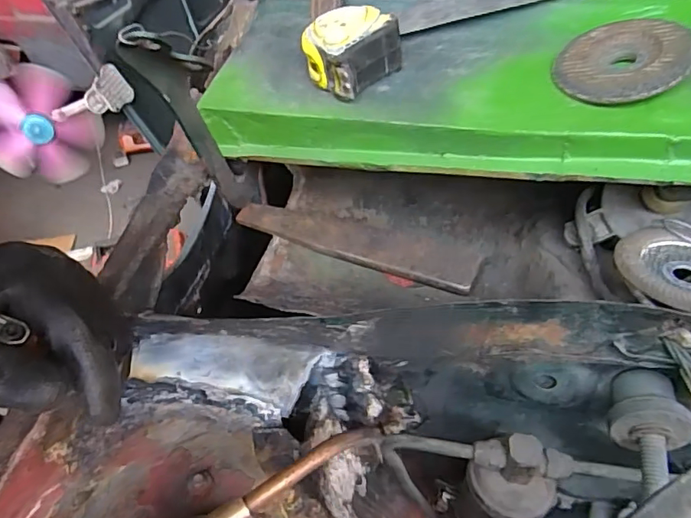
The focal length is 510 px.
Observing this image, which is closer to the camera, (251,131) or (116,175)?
(251,131)

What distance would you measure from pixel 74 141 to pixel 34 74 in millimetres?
193

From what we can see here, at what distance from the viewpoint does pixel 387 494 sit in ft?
1.632

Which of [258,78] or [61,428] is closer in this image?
[61,428]

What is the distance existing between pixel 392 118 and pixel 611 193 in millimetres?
175

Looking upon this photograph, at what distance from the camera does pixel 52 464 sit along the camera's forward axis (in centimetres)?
28.6

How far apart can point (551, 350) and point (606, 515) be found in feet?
0.712

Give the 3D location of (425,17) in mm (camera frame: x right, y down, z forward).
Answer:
(64, -193, 421)

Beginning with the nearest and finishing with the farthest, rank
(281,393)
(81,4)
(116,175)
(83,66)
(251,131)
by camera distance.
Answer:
(281,393) < (251,131) < (81,4) < (83,66) < (116,175)

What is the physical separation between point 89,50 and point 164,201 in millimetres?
1246

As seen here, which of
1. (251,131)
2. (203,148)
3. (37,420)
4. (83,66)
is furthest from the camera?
(83,66)

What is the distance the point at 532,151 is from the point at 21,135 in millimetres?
1410

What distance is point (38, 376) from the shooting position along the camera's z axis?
219mm

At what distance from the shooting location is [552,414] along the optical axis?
1.308 ft

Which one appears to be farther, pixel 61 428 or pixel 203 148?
pixel 203 148

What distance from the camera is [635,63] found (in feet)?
1.120

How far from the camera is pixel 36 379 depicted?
0.218 metres

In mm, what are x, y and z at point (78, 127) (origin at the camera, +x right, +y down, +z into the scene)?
(-739, -364, 1410)

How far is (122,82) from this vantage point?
1497 millimetres

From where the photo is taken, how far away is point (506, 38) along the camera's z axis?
1.316ft

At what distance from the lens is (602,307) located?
29.2cm

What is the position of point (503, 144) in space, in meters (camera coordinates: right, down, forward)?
(0.104, -0.075, 0.345)

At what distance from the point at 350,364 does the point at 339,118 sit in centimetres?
19.2
